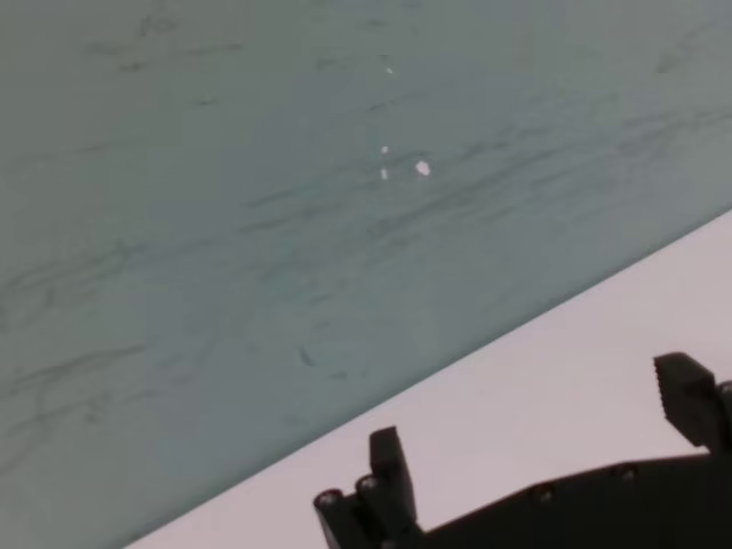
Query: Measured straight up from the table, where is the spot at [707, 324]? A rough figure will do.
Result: 0 centimetres.
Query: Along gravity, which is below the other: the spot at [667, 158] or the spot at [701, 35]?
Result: The spot at [667, 158].
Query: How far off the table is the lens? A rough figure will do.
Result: 20 centimetres.
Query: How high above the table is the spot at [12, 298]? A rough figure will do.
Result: 14 centimetres.
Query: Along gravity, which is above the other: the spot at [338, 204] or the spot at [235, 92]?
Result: The spot at [235, 92].
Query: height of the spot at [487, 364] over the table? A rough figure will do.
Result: 0 centimetres.
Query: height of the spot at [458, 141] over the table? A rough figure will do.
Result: 13 centimetres.
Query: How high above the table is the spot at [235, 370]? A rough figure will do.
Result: 6 centimetres.
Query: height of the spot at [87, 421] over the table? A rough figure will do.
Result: 7 centimetres.
